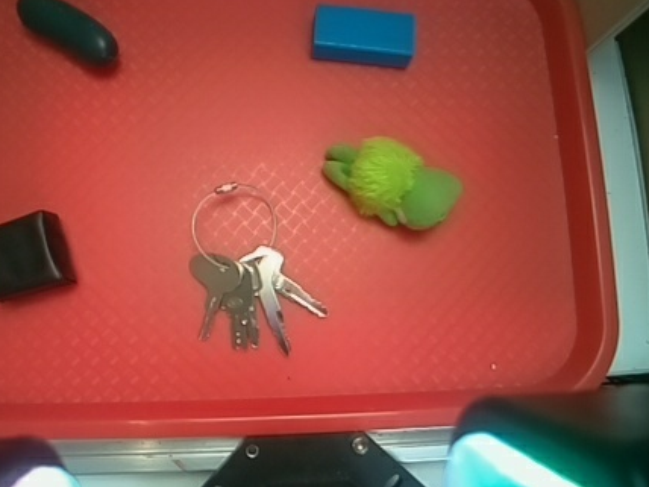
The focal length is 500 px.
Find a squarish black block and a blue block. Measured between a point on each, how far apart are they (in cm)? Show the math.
Squarish black block: pixel (21, 254), depth ≈ 27.3 cm
Blue block: pixel (364, 37), depth ≈ 29.4 cm
Difference across the image ≈ 23.4 cm
Depth difference = 29.4 − 27.3 = 2.1 cm
Straight-line distance = √(difference across the image² + depth difference²) = √(23.4² + 2.1²) = 23.5 cm
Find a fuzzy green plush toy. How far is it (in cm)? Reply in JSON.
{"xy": [393, 182], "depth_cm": 26.7}
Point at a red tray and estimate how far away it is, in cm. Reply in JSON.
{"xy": [266, 384], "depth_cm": 28.8}
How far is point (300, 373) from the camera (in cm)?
28.9
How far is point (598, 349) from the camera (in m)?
0.283
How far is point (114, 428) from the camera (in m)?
0.276
